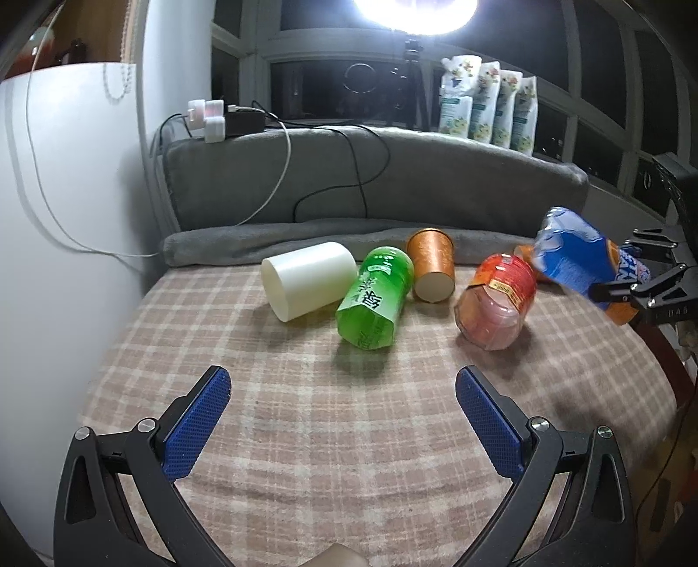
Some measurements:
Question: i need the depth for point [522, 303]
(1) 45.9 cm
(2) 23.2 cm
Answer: 2

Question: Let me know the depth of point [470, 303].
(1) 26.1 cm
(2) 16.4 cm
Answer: 1

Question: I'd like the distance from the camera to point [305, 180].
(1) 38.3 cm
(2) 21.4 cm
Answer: 1

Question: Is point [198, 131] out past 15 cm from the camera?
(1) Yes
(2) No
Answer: 1

